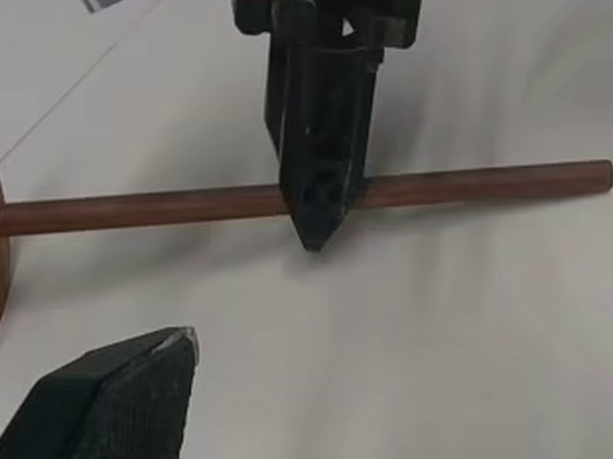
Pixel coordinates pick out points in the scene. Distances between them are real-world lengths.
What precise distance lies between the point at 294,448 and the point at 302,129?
10.4 cm

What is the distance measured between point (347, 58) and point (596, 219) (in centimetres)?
11.5

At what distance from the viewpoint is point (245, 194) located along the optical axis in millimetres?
288

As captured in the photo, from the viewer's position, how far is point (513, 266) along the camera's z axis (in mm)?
279

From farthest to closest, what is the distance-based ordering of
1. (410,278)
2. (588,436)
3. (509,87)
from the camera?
1. (509,87)
2. (410,278)
3. (588,436)

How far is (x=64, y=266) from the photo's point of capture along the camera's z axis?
337 mm

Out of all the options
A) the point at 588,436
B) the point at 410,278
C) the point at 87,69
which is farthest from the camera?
the point at 87,69

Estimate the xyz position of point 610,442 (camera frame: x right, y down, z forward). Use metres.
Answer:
(0.088, 0.062, 0.216)

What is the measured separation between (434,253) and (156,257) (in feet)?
0.37

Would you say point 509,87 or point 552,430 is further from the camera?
point 509,87

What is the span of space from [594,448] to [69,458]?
186 millimetres

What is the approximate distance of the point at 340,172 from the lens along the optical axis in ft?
0.90

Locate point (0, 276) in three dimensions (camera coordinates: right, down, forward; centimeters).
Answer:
(-11.8, 1.9, 31.9)

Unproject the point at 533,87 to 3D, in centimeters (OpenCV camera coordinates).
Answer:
(10.8, -6.8, 37.0)

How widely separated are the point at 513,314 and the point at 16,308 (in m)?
0.20

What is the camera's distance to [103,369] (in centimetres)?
8.1

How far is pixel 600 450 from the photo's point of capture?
0.21 m

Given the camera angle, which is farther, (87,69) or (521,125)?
(87,69)

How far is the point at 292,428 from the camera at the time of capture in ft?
0.81

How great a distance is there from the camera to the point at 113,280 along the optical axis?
322 millimetres

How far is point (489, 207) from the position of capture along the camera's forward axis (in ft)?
1.01

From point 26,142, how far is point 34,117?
0.091ft
